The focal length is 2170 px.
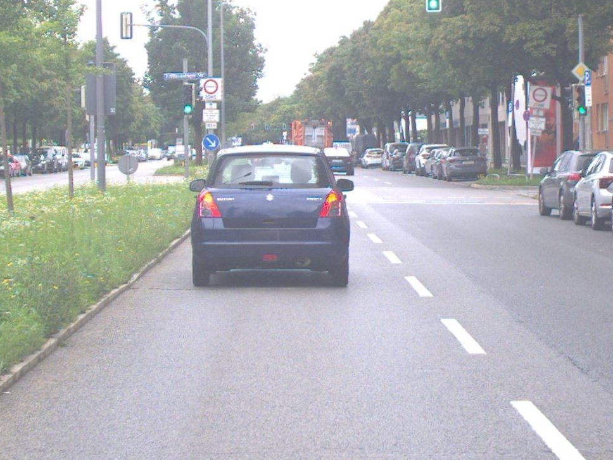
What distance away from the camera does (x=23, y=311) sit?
14609mm

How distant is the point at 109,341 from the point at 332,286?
23.5 feet

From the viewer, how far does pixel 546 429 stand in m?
11.8

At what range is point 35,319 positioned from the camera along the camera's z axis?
48.1ft

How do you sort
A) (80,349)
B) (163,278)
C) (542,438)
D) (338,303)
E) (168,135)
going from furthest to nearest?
(168,135), (163,278), (338,303), (80,349), (542,438)

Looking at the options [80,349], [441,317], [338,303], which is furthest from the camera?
[338,303]

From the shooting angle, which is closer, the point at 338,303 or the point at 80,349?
the point at 80,349

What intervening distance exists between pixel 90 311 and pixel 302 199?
6.41 meters

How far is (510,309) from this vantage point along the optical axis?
20.3 meters

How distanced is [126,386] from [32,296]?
2.76 meters

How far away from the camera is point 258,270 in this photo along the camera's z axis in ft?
74.5

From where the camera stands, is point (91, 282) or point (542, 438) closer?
point (542, 438)

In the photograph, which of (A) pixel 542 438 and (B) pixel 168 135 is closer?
(A) pixel 542 438

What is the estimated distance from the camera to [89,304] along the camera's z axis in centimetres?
1586

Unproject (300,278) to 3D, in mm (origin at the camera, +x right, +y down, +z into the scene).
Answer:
(-61, 486, 21902)

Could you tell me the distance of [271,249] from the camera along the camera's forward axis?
21949 mm

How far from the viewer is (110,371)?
14685mm

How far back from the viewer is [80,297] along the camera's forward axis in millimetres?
15974

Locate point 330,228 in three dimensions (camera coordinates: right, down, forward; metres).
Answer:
(0.24, -0.01, 21.93)

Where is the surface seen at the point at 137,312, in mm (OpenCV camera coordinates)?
(-1542, 745, 19741)

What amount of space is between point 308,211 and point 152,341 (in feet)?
17.1

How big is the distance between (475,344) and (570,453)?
5.94 meters

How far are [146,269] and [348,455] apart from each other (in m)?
12.9
